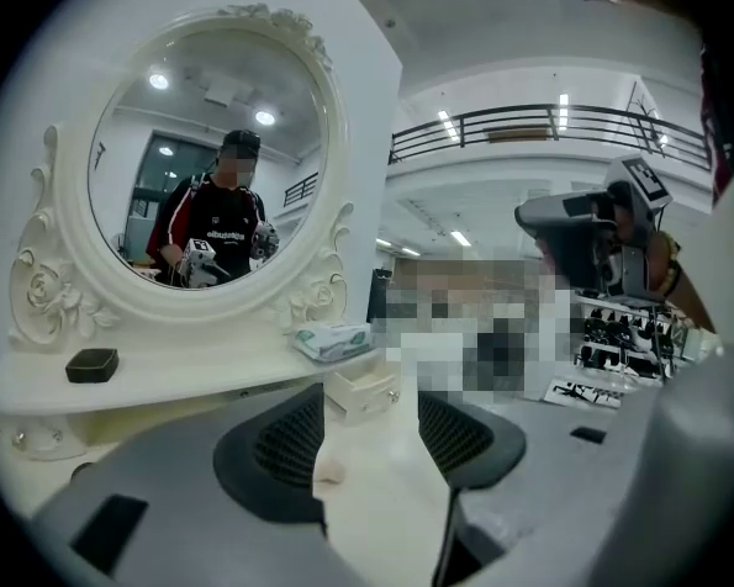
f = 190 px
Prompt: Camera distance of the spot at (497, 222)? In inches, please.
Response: 125.5 in

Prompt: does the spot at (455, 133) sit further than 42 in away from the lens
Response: yes

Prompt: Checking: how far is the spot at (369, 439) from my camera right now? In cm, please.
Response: 24.3 cm

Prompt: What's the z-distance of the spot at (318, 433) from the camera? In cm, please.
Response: 7.9 cm

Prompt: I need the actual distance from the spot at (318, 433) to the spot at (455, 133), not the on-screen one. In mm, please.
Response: 3418 mm

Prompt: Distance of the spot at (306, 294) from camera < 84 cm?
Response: yes

